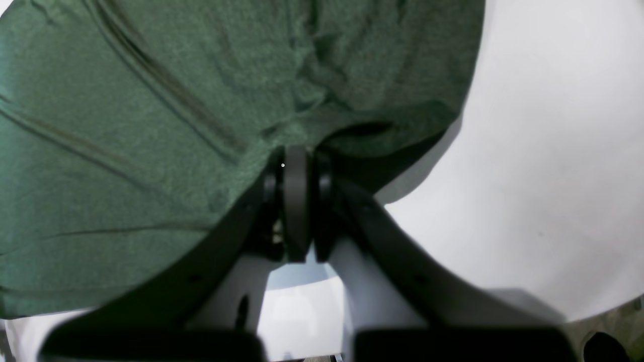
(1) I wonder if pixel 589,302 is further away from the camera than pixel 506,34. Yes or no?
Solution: no
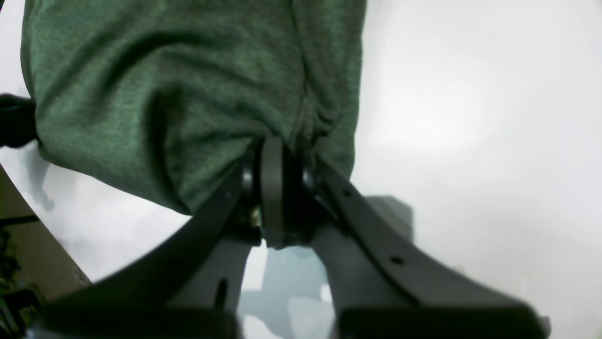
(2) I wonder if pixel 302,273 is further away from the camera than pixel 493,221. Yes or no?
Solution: yes
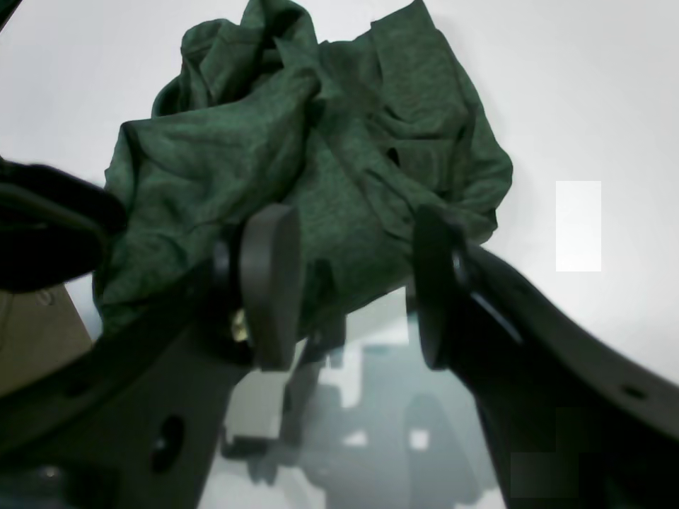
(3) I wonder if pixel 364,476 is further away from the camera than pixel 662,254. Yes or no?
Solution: yes
